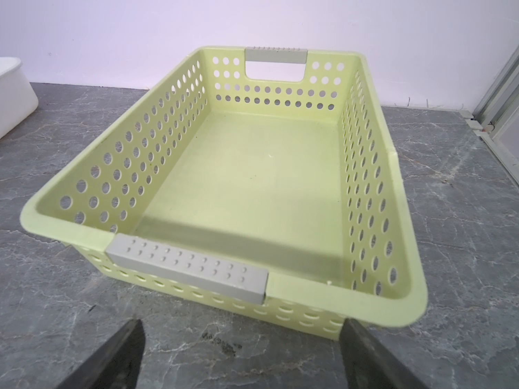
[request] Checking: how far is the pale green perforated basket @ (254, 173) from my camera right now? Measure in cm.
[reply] 26.3
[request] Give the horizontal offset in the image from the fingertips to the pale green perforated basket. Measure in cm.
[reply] 1.8 to the right
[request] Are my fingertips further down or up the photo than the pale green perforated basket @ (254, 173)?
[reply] down
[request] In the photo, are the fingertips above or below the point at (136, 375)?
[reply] above
